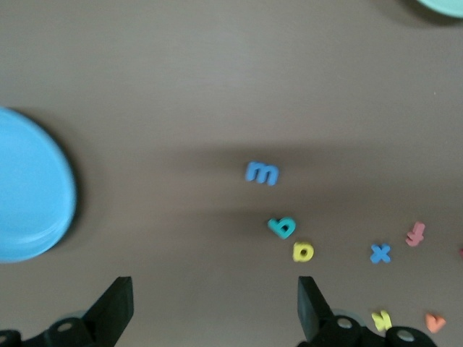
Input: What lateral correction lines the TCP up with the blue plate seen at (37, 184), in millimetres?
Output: That's 237 millimetres left.
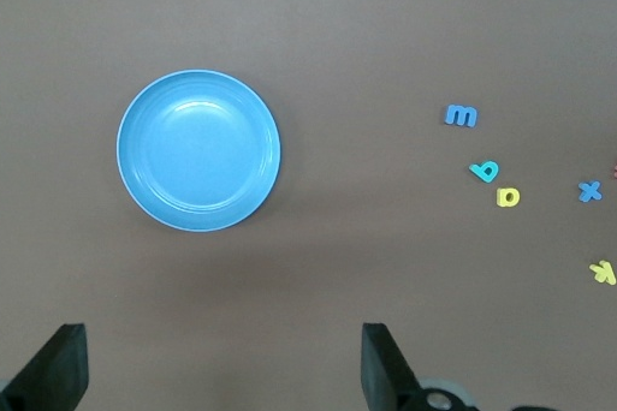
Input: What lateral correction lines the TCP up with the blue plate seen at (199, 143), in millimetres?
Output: That's 60 millimetres left.
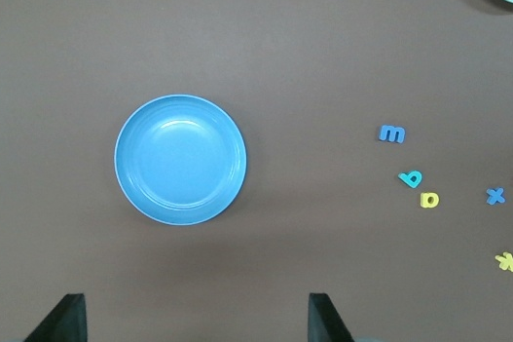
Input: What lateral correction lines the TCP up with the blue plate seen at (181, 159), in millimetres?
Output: That's 53 millimetres left.
